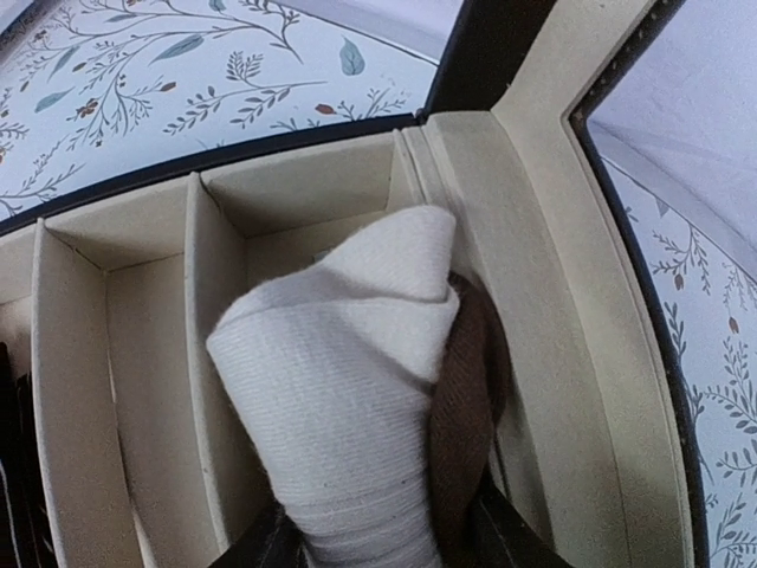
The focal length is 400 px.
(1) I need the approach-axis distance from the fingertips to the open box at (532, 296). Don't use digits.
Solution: Eighteen millimetres
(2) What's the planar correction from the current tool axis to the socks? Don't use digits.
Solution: Eight millimetres left, forty-one millimetres up
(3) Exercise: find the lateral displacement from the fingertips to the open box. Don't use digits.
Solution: Thirty-five millimetres right
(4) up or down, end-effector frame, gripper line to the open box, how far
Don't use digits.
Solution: Forty-five millimetres up
